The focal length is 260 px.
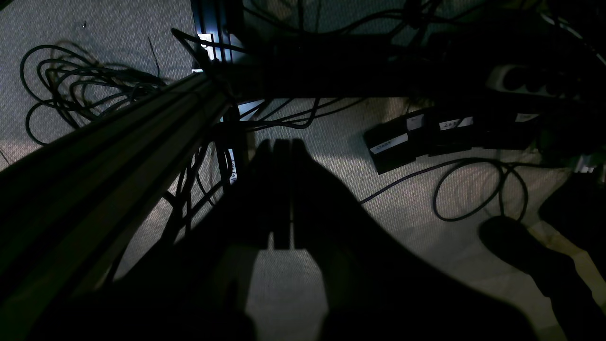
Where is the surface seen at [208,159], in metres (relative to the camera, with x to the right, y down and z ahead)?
(-0.242, -0.028, 0.664)

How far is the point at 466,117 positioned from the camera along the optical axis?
0.555 meters

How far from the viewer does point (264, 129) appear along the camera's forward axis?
0.624m

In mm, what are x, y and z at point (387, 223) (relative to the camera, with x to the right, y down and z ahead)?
(244, 152, 753)

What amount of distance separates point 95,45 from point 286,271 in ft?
2.398

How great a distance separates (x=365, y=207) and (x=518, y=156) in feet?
1.333

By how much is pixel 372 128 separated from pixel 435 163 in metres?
0.201

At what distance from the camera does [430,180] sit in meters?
0.688

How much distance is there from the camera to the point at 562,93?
1.450 ft

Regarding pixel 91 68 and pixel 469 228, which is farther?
pixel 469 228

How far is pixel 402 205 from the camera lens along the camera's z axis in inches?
28.54

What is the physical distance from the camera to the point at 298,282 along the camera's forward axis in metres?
0.820

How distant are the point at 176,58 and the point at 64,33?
0.738ft

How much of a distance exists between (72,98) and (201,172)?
1.056 feet

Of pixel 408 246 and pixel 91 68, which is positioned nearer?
pixel 91 68

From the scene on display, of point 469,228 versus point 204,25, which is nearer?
point 204,25

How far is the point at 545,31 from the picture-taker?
1.429ft

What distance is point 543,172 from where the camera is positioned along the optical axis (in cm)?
68.0

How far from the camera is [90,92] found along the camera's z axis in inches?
22.60

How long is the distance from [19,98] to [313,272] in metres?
0.857

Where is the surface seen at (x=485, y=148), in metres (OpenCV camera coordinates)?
(0.455, -0.055, 0.647)
